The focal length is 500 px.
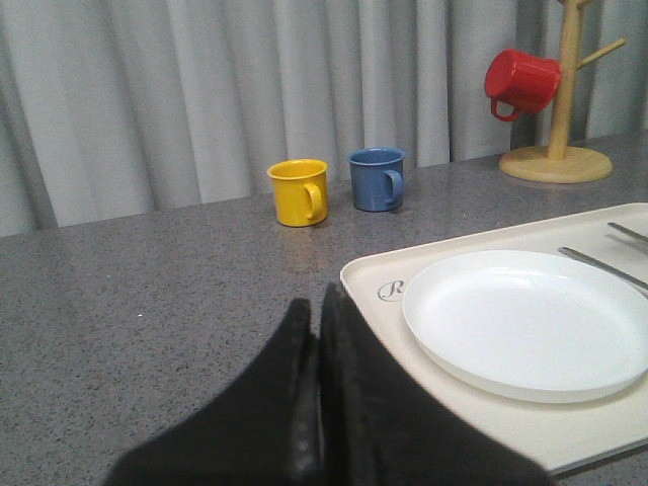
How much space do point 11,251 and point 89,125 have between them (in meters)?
0.191

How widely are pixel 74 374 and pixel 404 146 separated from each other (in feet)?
1.888

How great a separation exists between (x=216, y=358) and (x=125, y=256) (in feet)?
0.851

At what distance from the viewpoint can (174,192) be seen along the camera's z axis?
0.746 metres

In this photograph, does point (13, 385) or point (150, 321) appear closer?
point (13, 385)

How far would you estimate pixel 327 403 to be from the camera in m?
0.096

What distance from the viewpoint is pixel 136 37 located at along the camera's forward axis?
0.663 m

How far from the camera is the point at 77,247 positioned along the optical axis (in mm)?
635

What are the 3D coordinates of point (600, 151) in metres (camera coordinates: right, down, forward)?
(0.437, -0.109, 0.792)

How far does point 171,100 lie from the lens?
2.289 feet

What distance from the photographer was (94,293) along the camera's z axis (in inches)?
20.47

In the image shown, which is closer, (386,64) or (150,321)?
(150,321)

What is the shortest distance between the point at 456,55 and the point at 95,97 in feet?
1.733

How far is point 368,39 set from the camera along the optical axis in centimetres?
71.2

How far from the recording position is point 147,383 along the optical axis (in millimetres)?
379

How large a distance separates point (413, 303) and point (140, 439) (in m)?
0.228

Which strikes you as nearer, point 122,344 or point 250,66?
point 122,344

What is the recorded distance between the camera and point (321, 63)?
72.0cm

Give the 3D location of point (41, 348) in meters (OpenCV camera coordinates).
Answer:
(-0.247, 0.111, 0.435)

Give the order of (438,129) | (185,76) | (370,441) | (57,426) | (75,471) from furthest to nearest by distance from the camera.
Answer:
(438,129) → (185,76) → (57,426) → (75,471) → (370,441)

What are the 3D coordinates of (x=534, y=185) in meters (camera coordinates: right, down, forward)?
(0.288, -0.048, 0.687)

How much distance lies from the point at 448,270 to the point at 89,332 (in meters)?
0.332

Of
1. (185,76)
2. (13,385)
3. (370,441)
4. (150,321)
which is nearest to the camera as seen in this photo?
(370,441)
